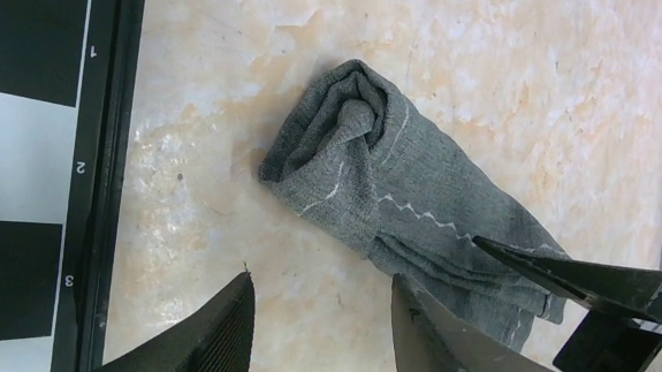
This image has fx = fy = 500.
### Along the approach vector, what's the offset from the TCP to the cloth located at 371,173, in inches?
3.3 inches

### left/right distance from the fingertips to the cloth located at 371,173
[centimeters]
right: 2.2 centimeters

